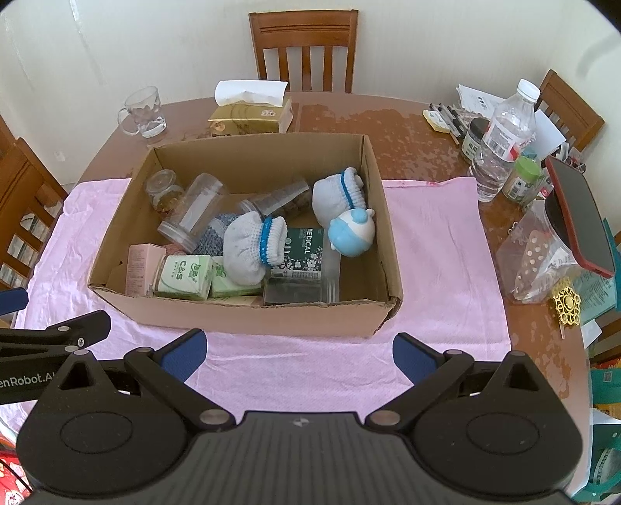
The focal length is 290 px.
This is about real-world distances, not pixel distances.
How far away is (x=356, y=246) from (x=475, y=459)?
24.4cm

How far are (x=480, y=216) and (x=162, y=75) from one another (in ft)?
4.161

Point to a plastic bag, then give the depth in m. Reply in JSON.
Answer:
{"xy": [540, 256], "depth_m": 0.284}

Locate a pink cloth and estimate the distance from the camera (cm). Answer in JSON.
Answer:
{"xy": [435, 249], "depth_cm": 35.7}

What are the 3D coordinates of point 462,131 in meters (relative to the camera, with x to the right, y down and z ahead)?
(0.334, -0.277, 0.481)

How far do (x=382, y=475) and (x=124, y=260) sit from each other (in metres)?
0.332

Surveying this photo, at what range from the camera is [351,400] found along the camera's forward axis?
271mm

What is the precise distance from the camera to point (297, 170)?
37.0cm

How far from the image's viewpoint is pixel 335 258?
30.4 cm

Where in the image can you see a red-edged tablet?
(578, 218)

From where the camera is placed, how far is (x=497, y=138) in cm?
30.2

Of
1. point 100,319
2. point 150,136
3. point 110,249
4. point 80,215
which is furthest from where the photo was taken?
point 150,136

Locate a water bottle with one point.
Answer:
[505,136]

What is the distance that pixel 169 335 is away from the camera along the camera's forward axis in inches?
12.18

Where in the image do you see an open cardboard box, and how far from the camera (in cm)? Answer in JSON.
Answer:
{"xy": [248, 315], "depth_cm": 23.8}

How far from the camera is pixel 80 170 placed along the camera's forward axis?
138.3 cm

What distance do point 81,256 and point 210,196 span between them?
26.1 cm

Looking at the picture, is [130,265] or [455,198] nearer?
[130,265]

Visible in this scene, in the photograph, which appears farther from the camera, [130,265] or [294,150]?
[294,150]

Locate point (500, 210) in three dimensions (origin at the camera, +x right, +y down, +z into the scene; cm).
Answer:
(33.5, -9.4, 39.4)

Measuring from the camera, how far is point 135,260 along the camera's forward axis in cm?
28.9

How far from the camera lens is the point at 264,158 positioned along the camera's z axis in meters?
0.352
